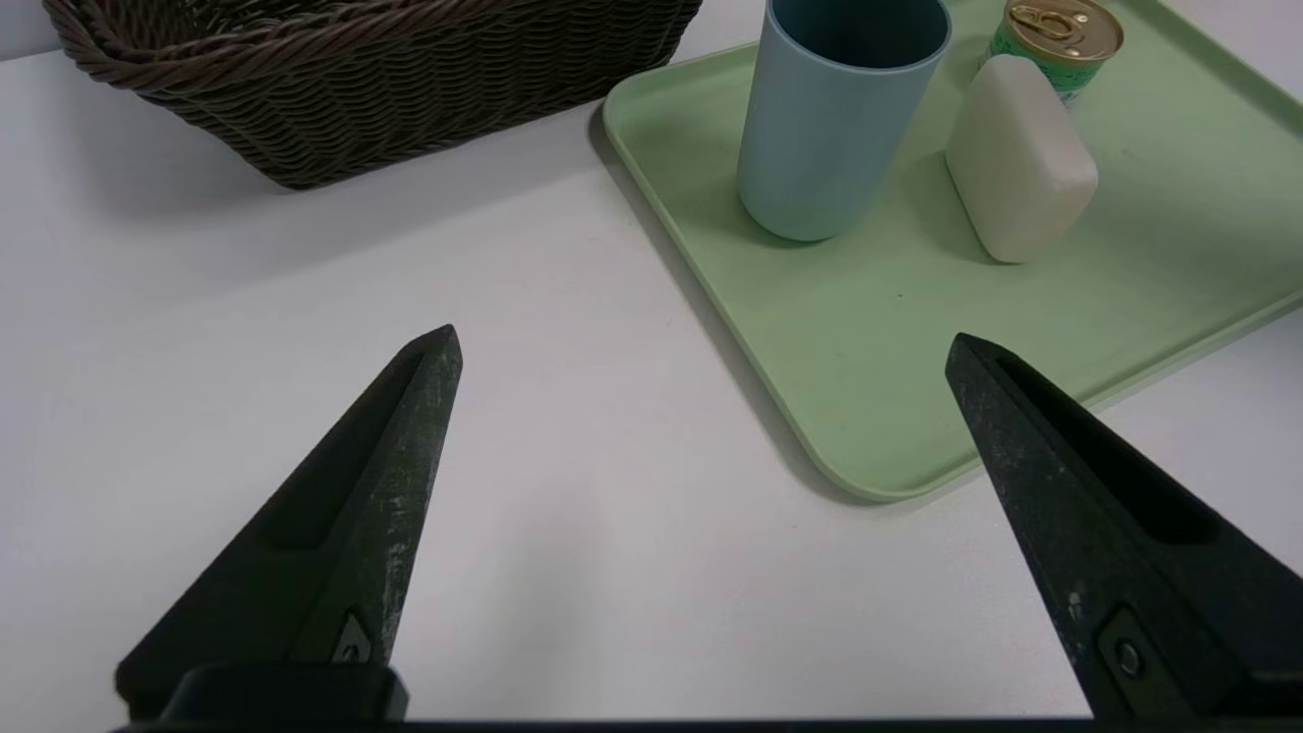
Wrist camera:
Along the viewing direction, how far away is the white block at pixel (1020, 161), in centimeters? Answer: 29.1cm.
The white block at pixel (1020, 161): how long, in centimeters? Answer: 8.6cm.
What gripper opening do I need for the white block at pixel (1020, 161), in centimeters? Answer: 5.9cm.
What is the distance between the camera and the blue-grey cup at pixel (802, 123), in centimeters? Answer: 26.1cm.
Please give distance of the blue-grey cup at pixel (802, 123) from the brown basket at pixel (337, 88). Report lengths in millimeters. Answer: 195mm.
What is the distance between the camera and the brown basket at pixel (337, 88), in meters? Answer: 0.275m.
